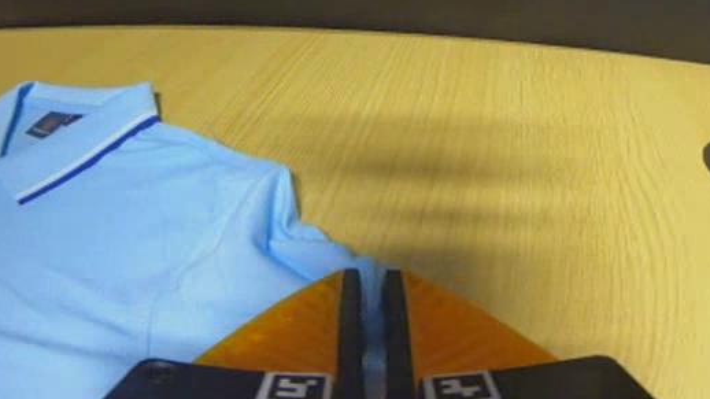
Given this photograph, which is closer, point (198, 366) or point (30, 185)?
point (198, 366)

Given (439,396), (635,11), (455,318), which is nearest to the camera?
(439,396)

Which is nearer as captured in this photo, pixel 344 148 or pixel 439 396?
pixel 439 396

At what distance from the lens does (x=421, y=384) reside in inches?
3.14

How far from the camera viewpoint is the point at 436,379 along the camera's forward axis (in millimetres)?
80

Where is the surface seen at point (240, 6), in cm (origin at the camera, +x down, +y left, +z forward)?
(-19.5, 10.8, 33.1)

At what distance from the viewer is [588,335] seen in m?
0.145

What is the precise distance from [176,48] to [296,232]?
25.3cm

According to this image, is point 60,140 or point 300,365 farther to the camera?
point 60,140

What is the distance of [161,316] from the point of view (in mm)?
152

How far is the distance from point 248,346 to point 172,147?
0.165m

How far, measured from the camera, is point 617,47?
0.291 meters

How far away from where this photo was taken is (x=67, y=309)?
149mm

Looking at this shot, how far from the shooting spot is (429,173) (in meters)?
0.217

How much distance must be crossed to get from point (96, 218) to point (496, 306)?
0.199 meters

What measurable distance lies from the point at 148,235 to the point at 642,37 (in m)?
0.403

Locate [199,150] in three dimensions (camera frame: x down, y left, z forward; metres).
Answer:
(-0.029, 0.087, 0.221)

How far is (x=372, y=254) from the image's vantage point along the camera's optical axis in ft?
0.610

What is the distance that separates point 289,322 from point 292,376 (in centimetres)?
3.1

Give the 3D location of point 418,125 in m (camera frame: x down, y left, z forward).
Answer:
(-0.050, -0.038, 0.243)

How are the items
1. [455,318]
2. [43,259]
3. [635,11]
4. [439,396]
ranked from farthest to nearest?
[635,11] → [43,259] → [455,318] → [439,396]

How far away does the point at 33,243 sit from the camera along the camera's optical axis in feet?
0.567

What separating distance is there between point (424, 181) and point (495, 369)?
0.144m
